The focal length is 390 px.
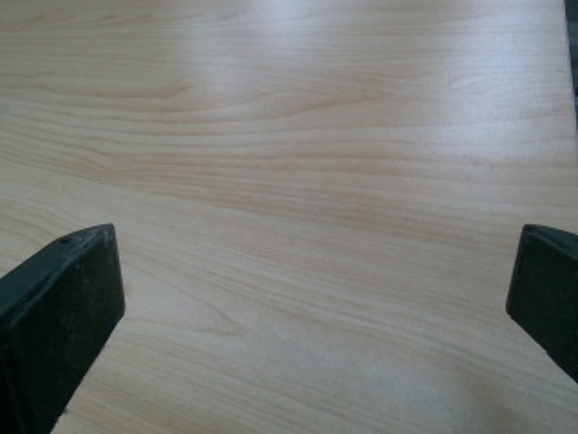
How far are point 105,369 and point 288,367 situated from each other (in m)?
0.06

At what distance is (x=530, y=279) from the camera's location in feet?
0.27

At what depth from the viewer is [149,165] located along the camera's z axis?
0.19 metres

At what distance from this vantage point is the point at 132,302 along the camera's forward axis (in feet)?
0.47

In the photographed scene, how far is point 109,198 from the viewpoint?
18.2cm

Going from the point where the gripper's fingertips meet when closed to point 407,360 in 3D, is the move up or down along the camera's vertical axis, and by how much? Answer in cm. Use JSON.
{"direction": "down", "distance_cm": 3.4}

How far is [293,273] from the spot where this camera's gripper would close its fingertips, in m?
0.03

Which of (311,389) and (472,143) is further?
(472,143)

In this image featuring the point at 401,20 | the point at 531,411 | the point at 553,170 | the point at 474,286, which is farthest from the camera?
the point at 401,20

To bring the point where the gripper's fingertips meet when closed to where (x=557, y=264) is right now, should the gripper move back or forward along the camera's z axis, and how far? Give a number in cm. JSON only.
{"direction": "back", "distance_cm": 3.6}

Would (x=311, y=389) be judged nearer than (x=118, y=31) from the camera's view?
Yes

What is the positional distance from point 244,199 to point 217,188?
0.60 inches

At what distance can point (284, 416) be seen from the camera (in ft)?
0.36

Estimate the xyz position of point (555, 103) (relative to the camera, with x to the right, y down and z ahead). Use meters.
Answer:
(0.120, -0.051, 0.177)

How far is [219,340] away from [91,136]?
0.506 ft

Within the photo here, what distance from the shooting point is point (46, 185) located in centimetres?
19.6

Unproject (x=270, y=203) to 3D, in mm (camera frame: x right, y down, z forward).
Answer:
(-8, -6, 164)

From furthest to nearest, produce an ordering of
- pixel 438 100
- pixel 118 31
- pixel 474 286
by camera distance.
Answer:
pixel 118 31 → pixel 438 100 → pixel 474 286

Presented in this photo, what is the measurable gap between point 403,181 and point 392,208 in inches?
0.61

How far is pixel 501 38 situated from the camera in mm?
217

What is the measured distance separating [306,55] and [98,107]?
0.432 ft

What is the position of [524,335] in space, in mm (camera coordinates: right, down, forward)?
(69, 35, 115)

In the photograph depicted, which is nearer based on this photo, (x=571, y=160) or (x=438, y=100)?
(x=571, y=160)

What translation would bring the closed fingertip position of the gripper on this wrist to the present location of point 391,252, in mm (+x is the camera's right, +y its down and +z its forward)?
(29, 4, 27)

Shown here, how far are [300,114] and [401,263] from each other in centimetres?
9.9

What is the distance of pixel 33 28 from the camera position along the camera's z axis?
349mm

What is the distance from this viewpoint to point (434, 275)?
0.13 meters
